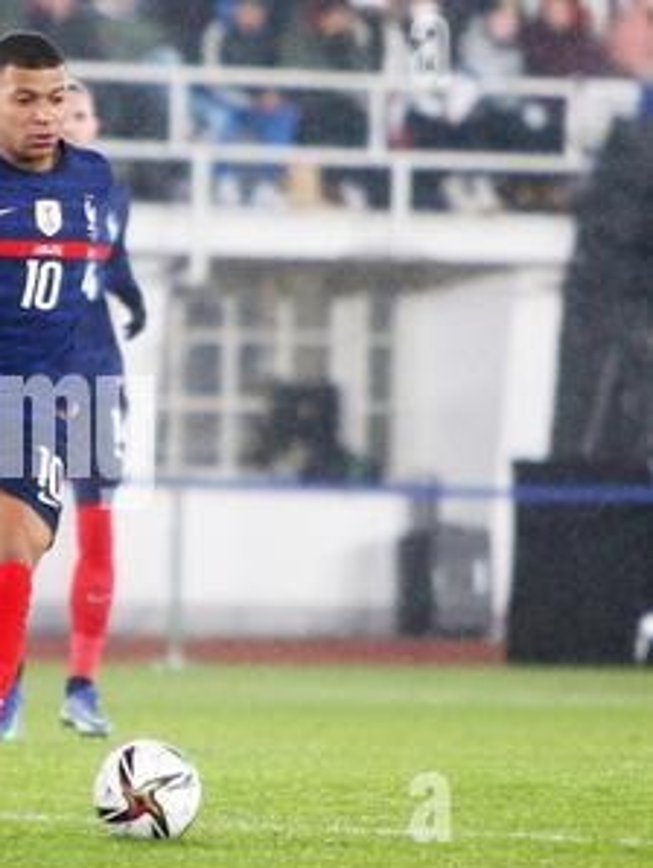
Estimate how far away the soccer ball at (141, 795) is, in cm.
907.8
